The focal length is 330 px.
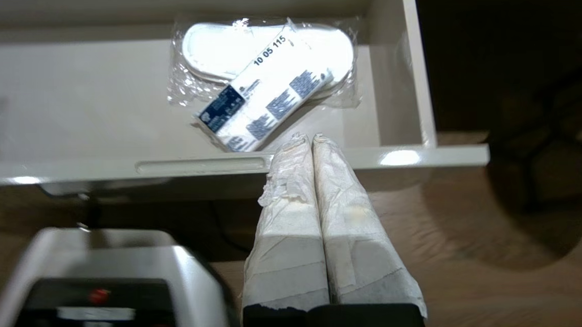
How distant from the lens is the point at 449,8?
1.04 m

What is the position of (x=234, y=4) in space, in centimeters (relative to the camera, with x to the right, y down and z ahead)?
(-9.0, -25.3, 52.4)

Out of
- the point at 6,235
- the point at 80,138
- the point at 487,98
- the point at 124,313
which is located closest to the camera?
the point at 80,138

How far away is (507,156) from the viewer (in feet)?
3.12

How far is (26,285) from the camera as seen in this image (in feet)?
1.91

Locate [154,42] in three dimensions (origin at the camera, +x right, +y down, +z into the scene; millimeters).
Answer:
(-235, -208, 560)

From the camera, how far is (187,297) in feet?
1.99

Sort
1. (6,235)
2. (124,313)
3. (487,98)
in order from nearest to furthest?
(124,313), (6,235), (487,98)

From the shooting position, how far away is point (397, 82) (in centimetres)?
45.1

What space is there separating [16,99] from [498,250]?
1148 mm

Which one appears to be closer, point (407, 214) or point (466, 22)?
point (407, 214)

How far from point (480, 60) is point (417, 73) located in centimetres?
77.3

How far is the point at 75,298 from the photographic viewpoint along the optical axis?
1.937 feet

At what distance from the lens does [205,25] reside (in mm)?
531

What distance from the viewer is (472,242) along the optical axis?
2.984 feet

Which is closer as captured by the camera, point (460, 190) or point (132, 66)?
point (132, 66)

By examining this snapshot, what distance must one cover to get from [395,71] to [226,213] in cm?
60.0

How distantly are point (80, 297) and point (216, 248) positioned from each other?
0.33 meters

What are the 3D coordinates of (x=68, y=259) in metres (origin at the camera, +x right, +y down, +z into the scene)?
(-0.418, 0.182, 0.603)

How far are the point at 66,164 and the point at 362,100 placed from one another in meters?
0.43

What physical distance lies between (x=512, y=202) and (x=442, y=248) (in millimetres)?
252

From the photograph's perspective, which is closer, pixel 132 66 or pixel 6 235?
pixel 132 66

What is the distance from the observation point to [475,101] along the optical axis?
984mm
